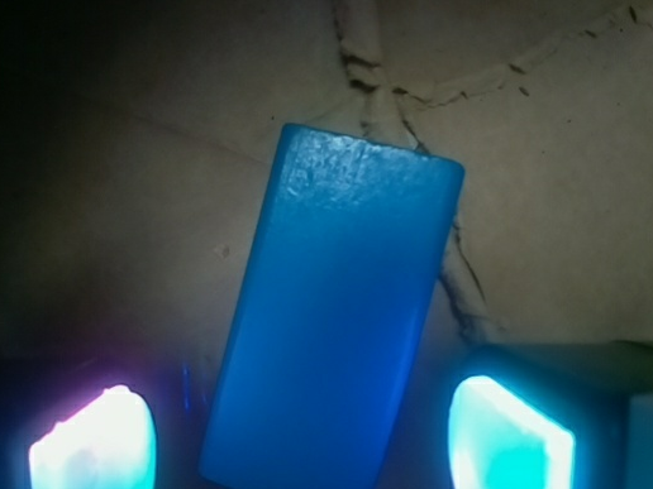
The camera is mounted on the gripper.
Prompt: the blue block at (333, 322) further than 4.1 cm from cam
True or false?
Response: true

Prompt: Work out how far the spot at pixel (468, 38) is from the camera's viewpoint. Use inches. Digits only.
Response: 4

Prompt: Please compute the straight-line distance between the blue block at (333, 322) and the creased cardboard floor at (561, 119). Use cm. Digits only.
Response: 7

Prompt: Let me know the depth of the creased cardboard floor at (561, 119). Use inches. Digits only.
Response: 4

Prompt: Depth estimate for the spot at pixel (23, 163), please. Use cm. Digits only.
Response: 10

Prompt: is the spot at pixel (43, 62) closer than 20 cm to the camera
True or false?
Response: true

